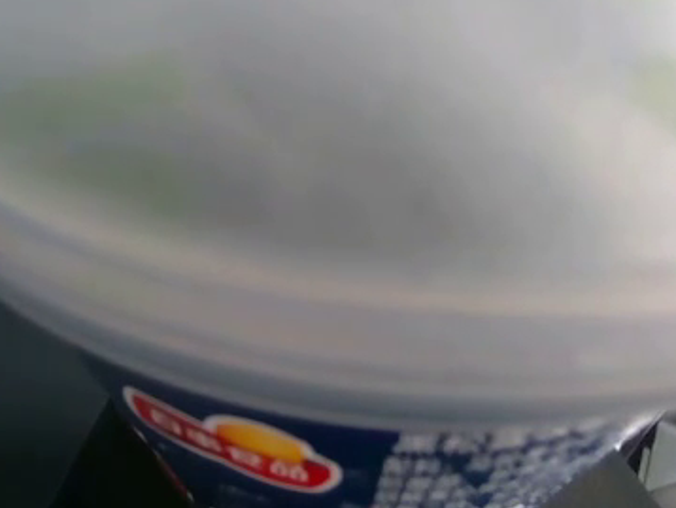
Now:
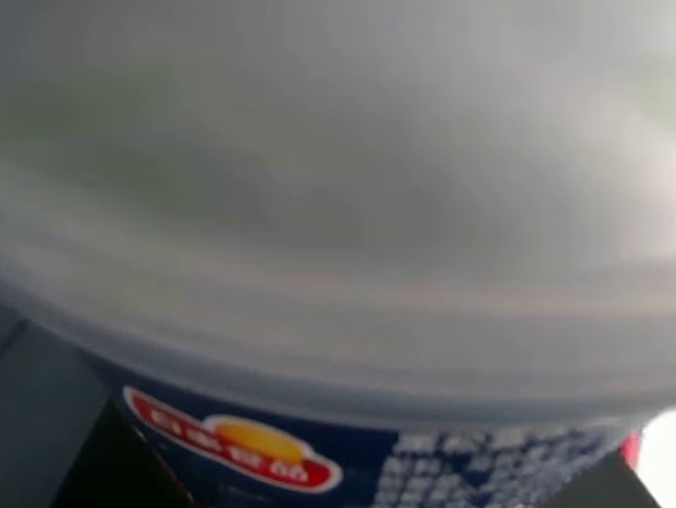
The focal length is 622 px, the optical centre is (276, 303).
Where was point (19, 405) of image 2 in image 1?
out of view
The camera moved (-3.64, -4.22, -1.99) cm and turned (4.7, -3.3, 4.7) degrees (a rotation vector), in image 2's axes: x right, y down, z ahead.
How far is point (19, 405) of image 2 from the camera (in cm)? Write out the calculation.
In image 1: out of view, so can't triangulate
Depth by eye ≈ 29.5 cm
